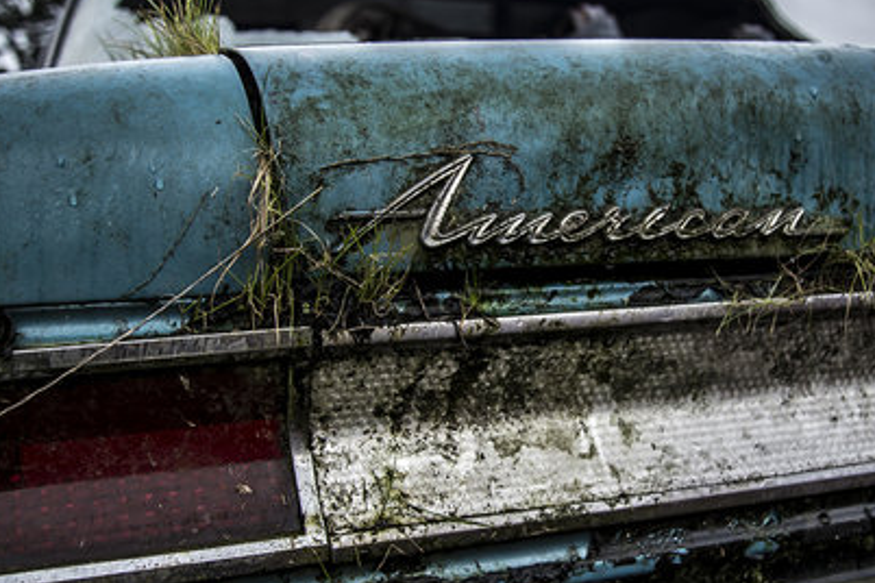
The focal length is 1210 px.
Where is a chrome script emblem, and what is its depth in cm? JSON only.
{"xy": [582, 218], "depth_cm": 69.5}
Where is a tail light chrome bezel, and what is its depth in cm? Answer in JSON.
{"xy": [55, 375], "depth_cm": 61.4}
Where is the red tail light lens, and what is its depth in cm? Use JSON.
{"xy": [103, 468], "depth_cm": 63.0}
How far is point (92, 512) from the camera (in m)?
0.623
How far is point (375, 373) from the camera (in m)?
0.669
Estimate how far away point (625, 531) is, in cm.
70.1
